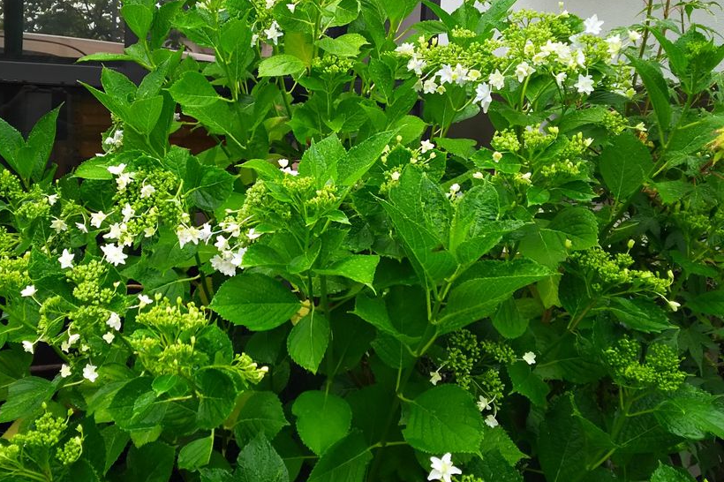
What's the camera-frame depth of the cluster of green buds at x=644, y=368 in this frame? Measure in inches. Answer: 46 inches.
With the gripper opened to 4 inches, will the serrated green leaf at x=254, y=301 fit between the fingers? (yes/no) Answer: Yes.
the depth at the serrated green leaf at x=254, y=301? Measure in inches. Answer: 44 inches.
